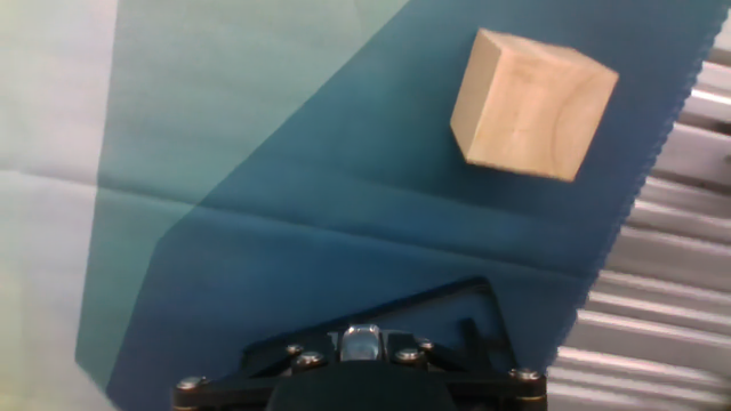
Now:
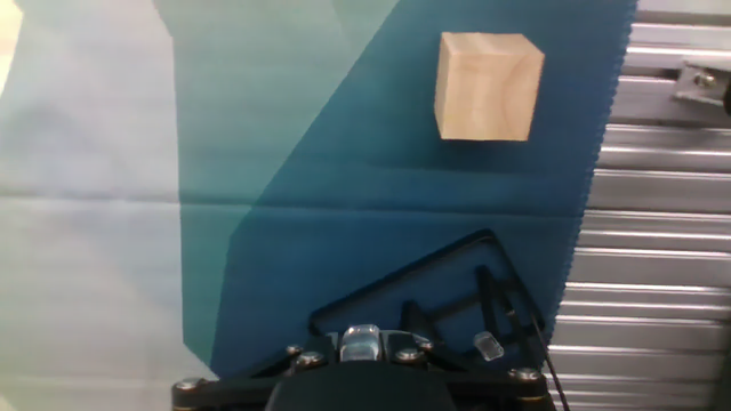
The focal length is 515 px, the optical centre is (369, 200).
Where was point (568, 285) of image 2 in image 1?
[560, 353]
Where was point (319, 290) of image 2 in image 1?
[263, 321]
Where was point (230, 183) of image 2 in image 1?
[171, 171]
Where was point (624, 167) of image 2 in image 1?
[652, 228]
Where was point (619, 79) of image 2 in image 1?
[674, 125]
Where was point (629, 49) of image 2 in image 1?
[694, 92]
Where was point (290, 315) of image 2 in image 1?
[221, 347]
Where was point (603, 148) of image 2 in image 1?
[636, 204]
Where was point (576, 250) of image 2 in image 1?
[578, 316]
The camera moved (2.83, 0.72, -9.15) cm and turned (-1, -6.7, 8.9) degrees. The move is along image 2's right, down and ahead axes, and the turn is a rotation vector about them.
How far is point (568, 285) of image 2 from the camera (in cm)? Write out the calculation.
Same point in image 1: (560, 353)
Lens distortion: small
Corrected for the turn = (560, 353) rotated by (1, 6.7, -8.9) degrees = (653, 314)
Parallax in x = 653 - 568 = 85 px
Pixels from centre = 653 - 369 = 284 px
Depth = (focal length × move right - pixels from centre × move ahead) / parallax = (515 × 2.83 - 284 × (-9.15)) / 85 = (1457.45 - (-2598.6)) / 85 = 4056.05 / 85 = 47.7 cm
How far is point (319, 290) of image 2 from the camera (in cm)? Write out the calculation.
Same point in image 1: (263, 321)
Lens distortion: small
Corrected for the turn = (263, 321) rotated by (1, 6.7, -8.9) degrees = (343, 320)
Parallax in y = 320 - 290 = 30 px
Pixels from centre = 320 - 200 = 120 px
Depth = (focal length × move down - pixels from centre × move ahead) / parallax = (515 × 0.72 - 120 × (-9.15)) / 30 = (370.8 - (-1098)) / 30 = 1468.8 / 30 = 49.0 cm
